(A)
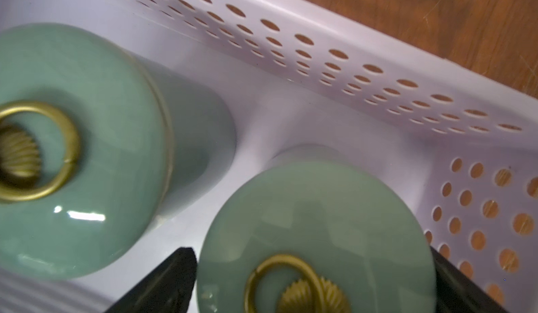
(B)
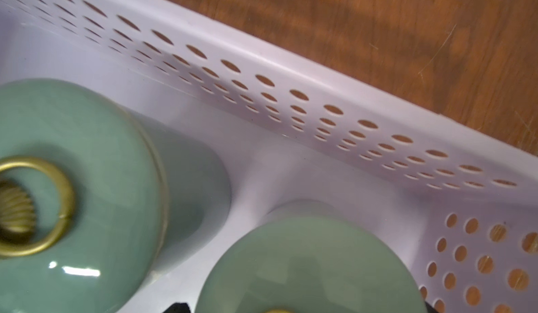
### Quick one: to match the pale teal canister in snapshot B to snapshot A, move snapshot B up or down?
Up.

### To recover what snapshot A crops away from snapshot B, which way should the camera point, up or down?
Up.

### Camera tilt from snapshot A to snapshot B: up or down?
Up.

